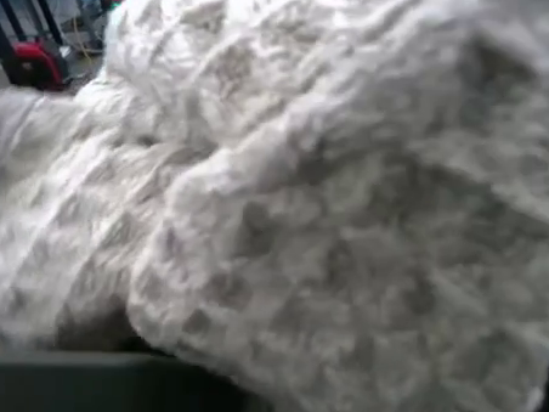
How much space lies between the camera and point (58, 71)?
142.22 inches

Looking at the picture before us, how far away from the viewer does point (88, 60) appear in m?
4.120

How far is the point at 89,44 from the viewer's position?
4398 millimetres

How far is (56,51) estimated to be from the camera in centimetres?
362.7

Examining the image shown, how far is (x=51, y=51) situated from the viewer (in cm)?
354.6

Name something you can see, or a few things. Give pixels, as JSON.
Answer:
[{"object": "towel", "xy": [289, 193]}]
